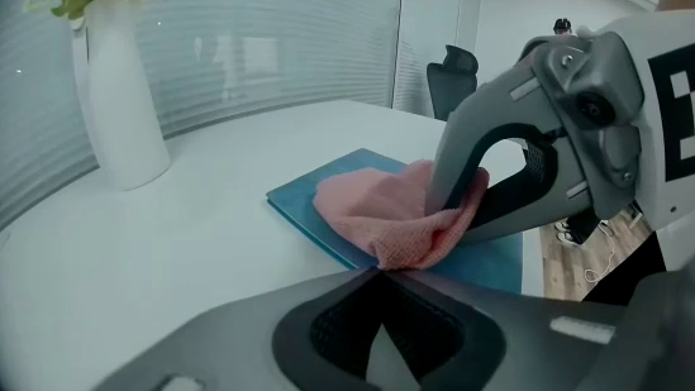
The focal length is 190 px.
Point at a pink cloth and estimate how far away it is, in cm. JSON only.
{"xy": [372, 208], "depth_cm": 15.2}
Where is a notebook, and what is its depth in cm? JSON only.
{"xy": [491, 263], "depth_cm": 12.8}
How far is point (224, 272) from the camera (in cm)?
10.7
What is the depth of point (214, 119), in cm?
36.9
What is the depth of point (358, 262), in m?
0.129
